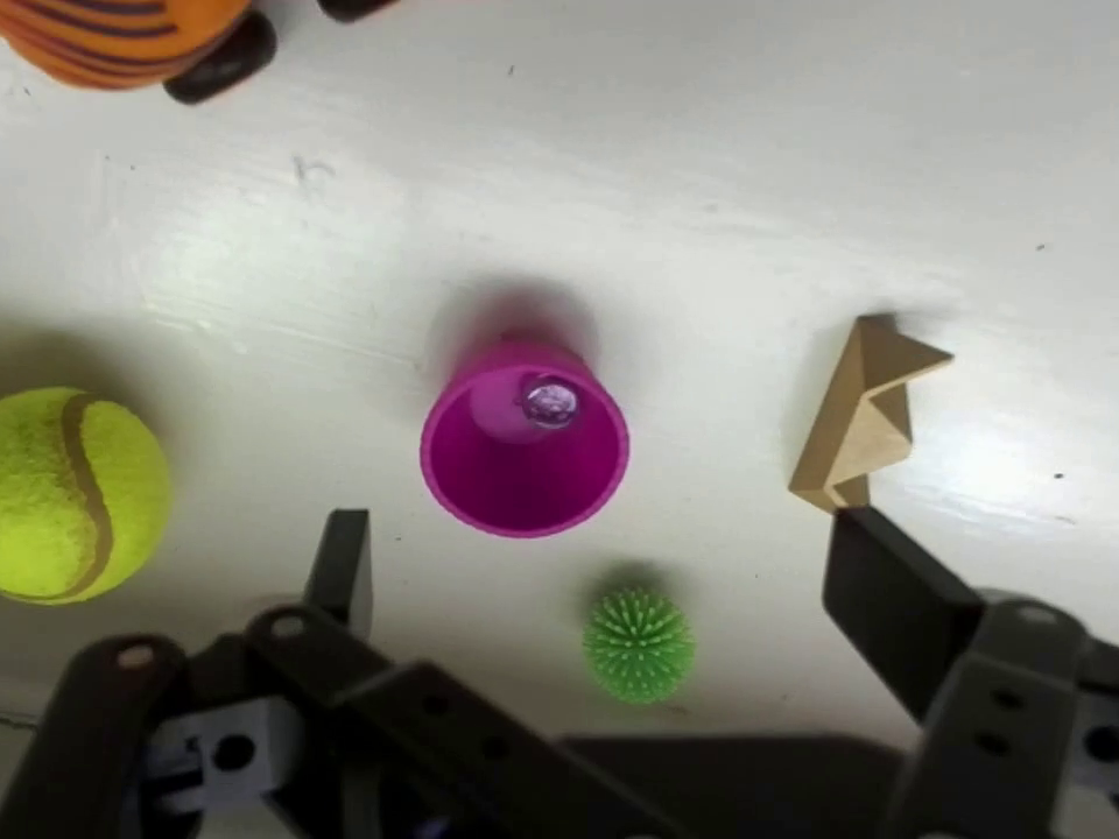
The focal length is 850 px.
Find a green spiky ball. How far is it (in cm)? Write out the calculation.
Pixel: (638, 636)
Opposite edges: (620, 700), (656, 594)
Span in pixels = sqrt((656 - 620)^2 + (700 - 594)^2) = 112 px
Physical span: about 3.9 cm
Distance from the camera = focal length * physical span / span in pixels = 850 * 3.9 / 112 = 29.6 cm
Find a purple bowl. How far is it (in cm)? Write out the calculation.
Pixel: (523, 446)
Opposite edges: (473, 525), (581, 360)
Span in pixels = sqrt((581 - 473)^2 + (525 - 360)^2) = 197 px
Physical span: about 5.9 cm
Distance from the camera = focal length * physical span / span in pixels = 850 * 5.9 / 197 = 25.5 cm
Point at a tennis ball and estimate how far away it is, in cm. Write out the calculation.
Pixel: (51, 473)
Opposite edges: (53, 388), (53, 604)
Span in pixels = 604 - 388 = 216 px
Physical span: about 6.2 cm
Distance from the camera = focal length * physical span / span in pixels = 850 * 6.2 / 216 = 24.4 cm
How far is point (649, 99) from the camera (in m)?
0.222
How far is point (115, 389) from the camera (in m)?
0.274
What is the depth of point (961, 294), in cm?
24.8
